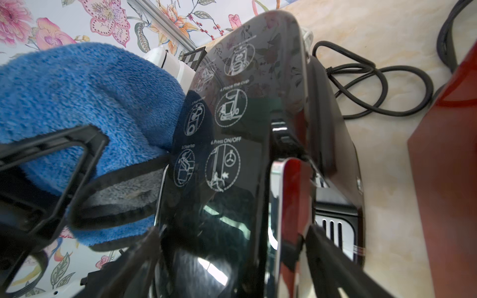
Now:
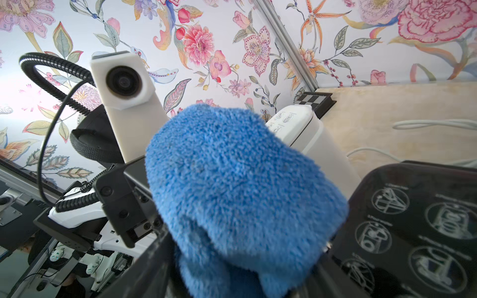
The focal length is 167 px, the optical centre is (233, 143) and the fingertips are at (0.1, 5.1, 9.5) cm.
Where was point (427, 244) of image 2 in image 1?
[225, 92]
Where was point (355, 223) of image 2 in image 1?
[184, 118]
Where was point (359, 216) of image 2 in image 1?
[187, 110]
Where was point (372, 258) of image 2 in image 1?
[193, 138]
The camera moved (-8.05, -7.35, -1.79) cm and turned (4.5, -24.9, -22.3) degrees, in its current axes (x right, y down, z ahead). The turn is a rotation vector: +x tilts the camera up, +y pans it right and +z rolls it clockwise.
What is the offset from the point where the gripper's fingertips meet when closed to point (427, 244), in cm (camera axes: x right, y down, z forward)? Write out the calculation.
In image 1: (225, 92)
Lens distortion: small
With the camera's turn undone = (225, 92) rotated by (-4.5, 24.9, 22.3) degrees = (318, 117)
Disparity in y = 117 - 244 = -127 px
Pixels from centre = 117 - 143 = -26 px
Depth = (focal length * move down - pixels from centre * move ahead) / disparity = (167 * (-7.35) - (-26) * (-1.79)) / (-127) = (-1227.45 - 46.54) / (-127) = -1273.99 / (-127) = 10.0 cm
Right of the camera: about 11.7 cm
Down from the camera: about 5.6 cm
From the fingertips = (right, down, depth) - fingertips = (11.7, 5.6, 10.0) - (0.1, 5.1, 9.5) = (11.6, 0.5, 0.5) cm
If I closed now, would that point be between the fingertips? no
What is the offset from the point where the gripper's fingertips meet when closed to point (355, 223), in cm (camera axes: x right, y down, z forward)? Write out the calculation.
In image 1: (184, 118)
Lens distortion: small
With the camera's turn undone = (184, 118) rotated by (-4.5, 24.9, 22.3) degrees = (267, 129)
Disparity in y = 129 - 223 = -94 px
Pixels from centre = 129 - 143 = -14 px
Depth = (focal length * move down - pixels from centre * move ahead) / disparity = (167 * (-7.35) - (-14) * (-1.79)) / (-94) = (-1227.45 - 25.06) / (-94) = -1252.51 / (-94) = 13.3 cm
Right of the camera: about 9.8 cm
Down from the camera: about 6.1 cm
From the fingertips = (right, down, depth) - fingertips = (9.8, 6.1, 13.3) - (0.1, 5.1, 9.5) = (9.7, 1.0, 3.8) cm
If I closed now, would that point be between the fingertips? no
